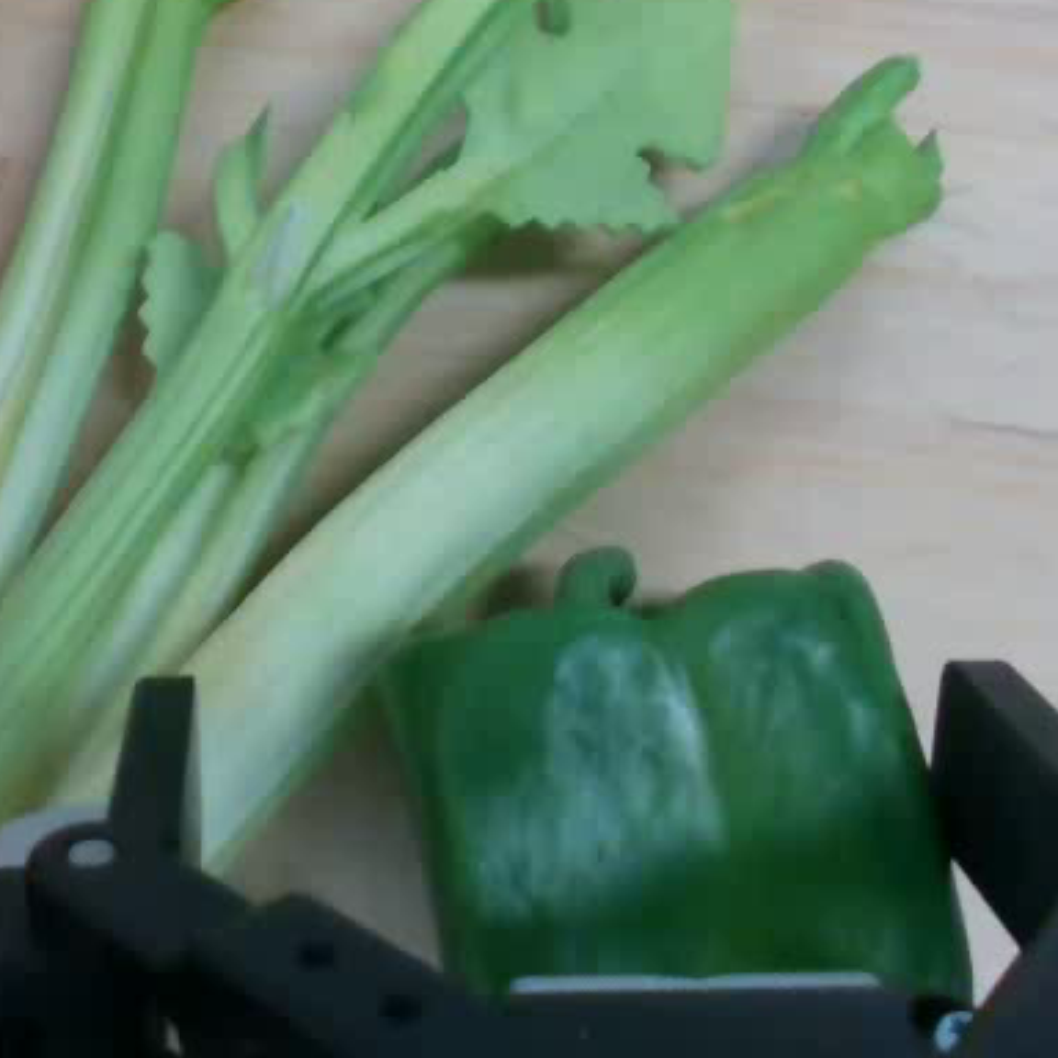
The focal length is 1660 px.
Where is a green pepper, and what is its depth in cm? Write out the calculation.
Pixel: (665, 792)
Endpoints: (408, 771), (925, 777)
Apparent size = sqrt((925 - 408)**2 + (777 - 771)**2) = 517 px
Physical size ~ 5.7 cm
Distance = focal length * physical size / apparent size = 1660 * 5.7 / 517 = 18.3 cm
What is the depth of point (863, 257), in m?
0.250
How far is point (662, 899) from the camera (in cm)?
18.2
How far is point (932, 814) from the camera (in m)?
0.184
